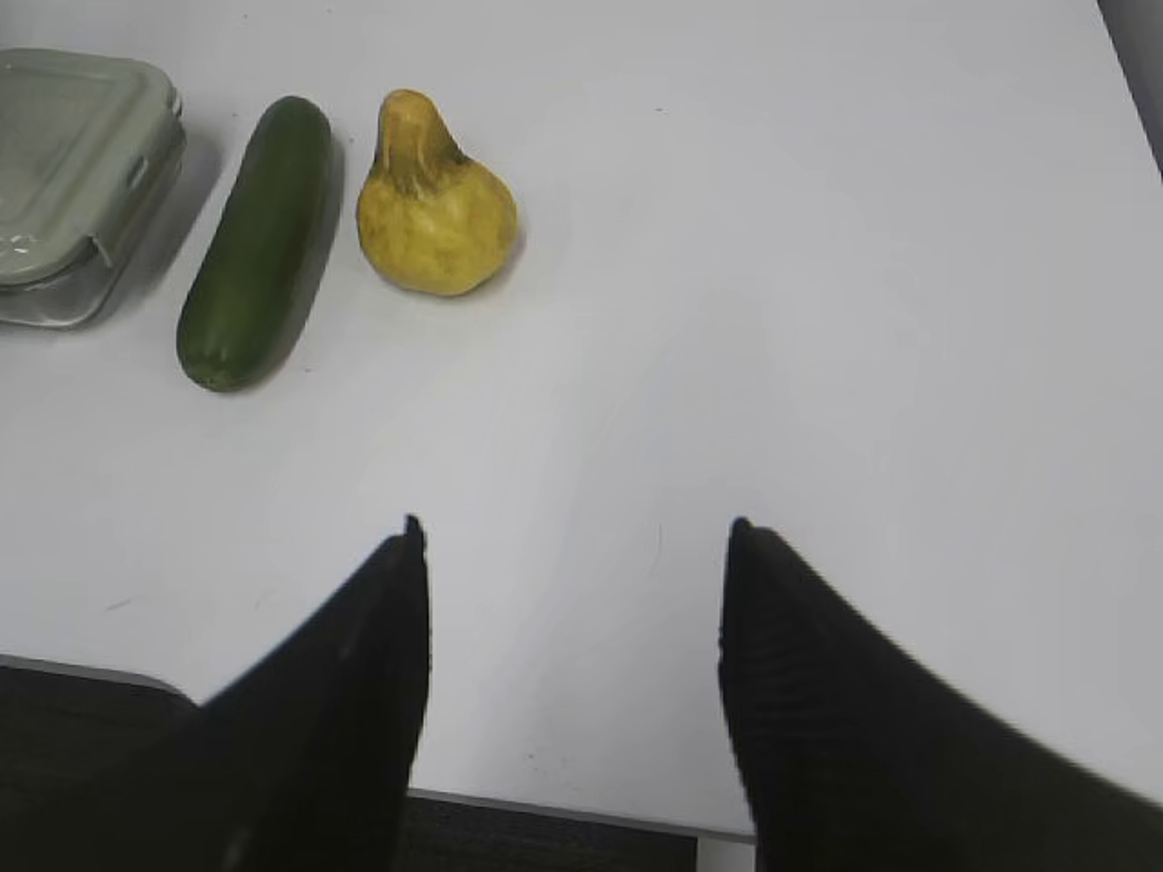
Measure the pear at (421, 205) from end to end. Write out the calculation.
Real size: about 7.4 cm
Edge pixels: (374, 153), (488, 280)
Size in pixels = sqrt((488 - 374)^2 + (280 - 153)^2) = 171 px
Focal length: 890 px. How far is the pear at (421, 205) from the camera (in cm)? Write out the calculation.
Distance = focal length * real size / size in pixels = 890 * 7.4 / 171 = 38.5 cm
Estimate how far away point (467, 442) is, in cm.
38.7
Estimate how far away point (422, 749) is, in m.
0.316
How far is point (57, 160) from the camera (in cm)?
38.6
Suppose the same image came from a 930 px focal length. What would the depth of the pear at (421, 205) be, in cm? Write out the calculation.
Distance = focal length * real size / size in pixels = 930 * 7.4 / 171 = 40.2 cm
